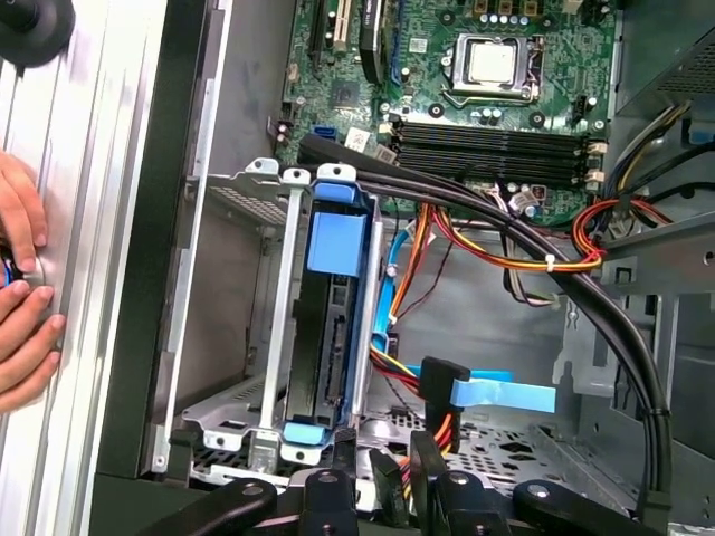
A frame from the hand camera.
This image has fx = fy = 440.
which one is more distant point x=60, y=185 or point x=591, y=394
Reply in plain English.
Point x=60, y=185 is further.
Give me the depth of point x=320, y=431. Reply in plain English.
The camera is 18.8 centimetres from point x=320, y=431.
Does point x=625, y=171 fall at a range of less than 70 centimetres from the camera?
Yes.
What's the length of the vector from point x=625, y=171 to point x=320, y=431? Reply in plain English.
Estimated: 27.9 centimetres.
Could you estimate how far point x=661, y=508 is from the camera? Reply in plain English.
About 16.5 centimetres from the camera.
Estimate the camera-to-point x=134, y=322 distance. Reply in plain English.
Maybe 18.4 centimetres.
